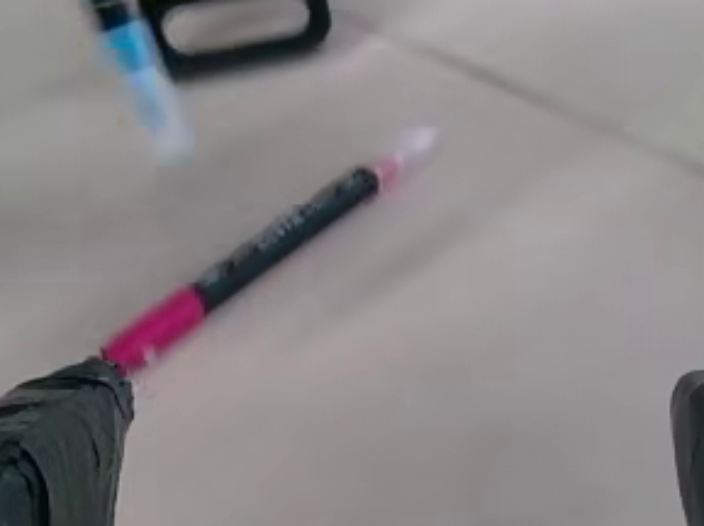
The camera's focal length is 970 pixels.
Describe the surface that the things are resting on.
They are resting on a smooth, pale greyish-beige surface with a thin line running across it.
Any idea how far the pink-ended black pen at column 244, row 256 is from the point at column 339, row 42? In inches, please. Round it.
roughly 6 inches
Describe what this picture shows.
A black pen-like object with a bright pink end lies on a pale surface between dark gripper fingers, with a blurry blue and clear object and part of a black loop-shaped item near the top.
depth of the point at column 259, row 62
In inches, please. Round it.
roughly 15 inches
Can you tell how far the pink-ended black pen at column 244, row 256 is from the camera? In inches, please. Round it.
roughly 11 inches
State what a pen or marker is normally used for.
It is normally used for writing or drawing.
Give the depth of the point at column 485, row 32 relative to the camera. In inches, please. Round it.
roughly 16 inches
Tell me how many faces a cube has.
A cube has six faces.
